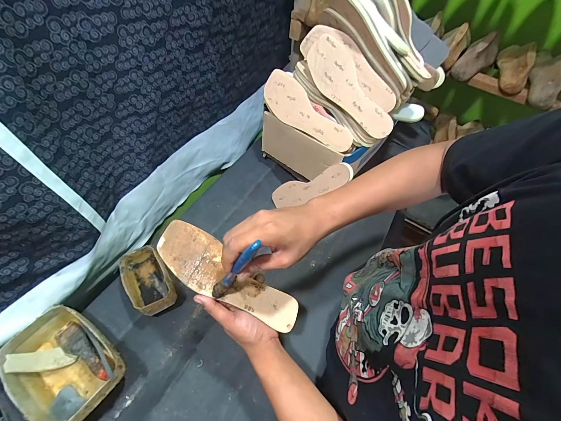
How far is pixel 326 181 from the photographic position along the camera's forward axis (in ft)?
2.010

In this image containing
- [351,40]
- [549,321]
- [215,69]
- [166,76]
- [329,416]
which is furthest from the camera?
[215,69]

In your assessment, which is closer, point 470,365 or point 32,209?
point 470,365

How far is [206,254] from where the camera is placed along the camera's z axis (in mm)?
422

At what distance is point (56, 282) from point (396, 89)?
892mm

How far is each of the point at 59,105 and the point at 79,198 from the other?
0.633 feet

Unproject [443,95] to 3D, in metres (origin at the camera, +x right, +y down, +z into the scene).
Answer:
(0.653, -0.460, 1.055)

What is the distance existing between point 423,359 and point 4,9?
2.222ft

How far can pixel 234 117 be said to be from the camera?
0.981 meters

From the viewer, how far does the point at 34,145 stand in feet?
1.518

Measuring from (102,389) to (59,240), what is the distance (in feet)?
1.079

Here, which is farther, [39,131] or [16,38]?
[39,131]

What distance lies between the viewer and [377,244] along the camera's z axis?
679mm

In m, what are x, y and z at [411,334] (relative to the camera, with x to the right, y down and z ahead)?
(0.131, 0.124, 0.265)

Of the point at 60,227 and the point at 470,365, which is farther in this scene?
the point at 60,227

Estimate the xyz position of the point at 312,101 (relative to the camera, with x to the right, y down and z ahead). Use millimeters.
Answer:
(74, -254, 611)

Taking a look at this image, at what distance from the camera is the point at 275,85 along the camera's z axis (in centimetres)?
60.9

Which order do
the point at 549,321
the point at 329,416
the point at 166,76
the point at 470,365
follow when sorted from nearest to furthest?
1. the point at 549,321
2. the point at 470,365
3. the point at 329,416
4. the point at 166,76

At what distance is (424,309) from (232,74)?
2.788 feet

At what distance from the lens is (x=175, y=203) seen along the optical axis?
0.958 m

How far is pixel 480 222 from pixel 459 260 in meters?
0.041

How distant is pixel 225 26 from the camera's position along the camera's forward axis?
0.718 metres

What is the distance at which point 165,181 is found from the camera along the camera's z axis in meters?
0.873
